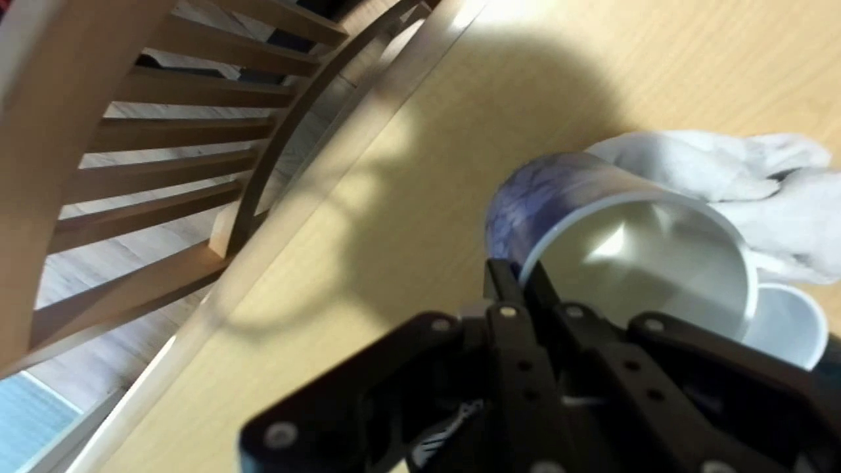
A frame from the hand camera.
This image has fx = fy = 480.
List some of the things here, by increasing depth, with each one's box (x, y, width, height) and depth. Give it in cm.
1. wooden chair: [0, 0, 420, 377]; 26.4 cm
2. white cup: [742, 282, 87, 89]; 30.2 cm
3. white glove: [586, 131, 255, 153]; 30.9 cm

